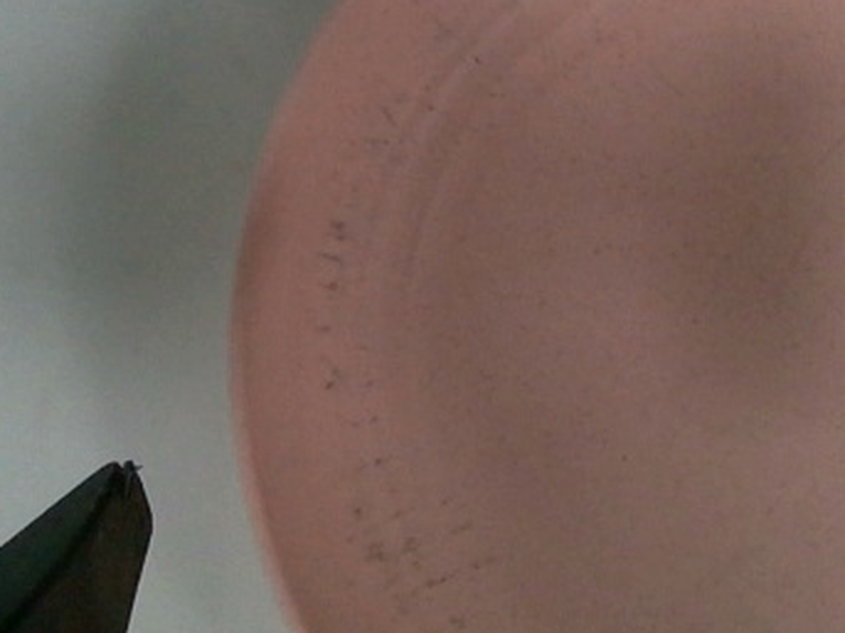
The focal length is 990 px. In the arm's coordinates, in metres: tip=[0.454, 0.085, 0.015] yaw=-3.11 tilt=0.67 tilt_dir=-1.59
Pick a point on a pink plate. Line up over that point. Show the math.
Pink plate: at (742, 176)
Going straight down, the gripper lands at: (458, 443)
Offset right in the image ≈ 0.056 m
Offset up in the image ≈ 0.054 m
Image right, in the arm's axes = (cos(yaw), sin(yaw)) = (cos(-3.11), sin(-3.11)) = (-1.000, -0.032)
Image up, in the arm's axes = (-sin(yaw), cos(yaw)) = (0.032, -1.000)
Move = offset right × image right + offset up × image up = 0.056 × (-1.000, -0.032) + 0.054 × (0.032, -1.000) = (-0.054, -0.056) m
New position = tip + move = (0.454, 0.085) + (-0.054, -0.056) = (0.400, 0.029) m
Distance to move = √((-0.054)² + (-0.056)²) = 0.078 m
Lined up before moving (within 0.02 m)? 0.078 ≥ 0.02, so no
